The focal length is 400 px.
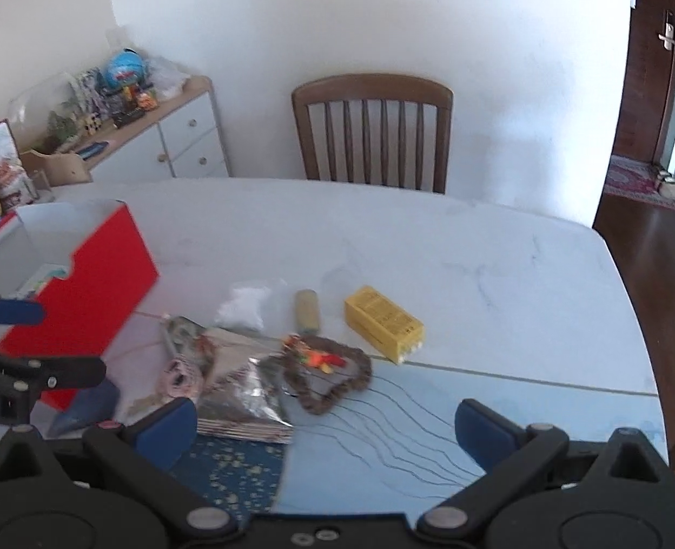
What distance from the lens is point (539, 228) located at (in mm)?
472

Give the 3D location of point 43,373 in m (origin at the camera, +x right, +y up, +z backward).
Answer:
(-0.144, -0.046, -0.154)

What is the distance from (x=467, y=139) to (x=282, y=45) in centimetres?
62.7

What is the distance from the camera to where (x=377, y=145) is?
1.17 metres

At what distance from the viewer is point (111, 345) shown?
15.07 inches

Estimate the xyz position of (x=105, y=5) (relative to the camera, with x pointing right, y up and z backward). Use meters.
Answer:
(-0.802, 0.975, -1.010)

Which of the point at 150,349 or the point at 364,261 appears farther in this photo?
the point at 364,261

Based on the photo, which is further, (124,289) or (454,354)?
(124,289)

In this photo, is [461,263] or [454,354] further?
[461,263]

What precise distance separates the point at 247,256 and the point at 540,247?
354 millimetres

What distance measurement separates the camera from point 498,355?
0.34 m

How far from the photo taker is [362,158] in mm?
1204

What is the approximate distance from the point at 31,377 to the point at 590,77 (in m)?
1.30

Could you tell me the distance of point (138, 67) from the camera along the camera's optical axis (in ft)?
3.60

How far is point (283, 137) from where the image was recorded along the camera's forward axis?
4.244 ft

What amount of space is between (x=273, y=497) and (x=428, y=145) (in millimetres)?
1055

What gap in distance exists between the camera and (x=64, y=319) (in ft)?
1.05

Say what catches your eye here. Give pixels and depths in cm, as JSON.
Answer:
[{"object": "foil packet", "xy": [245, 399], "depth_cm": 28.9}, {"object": "sideboard", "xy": [143, 139], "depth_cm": 94.4}, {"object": "blue patterned mat", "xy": [418, 426], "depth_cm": 29.1}]
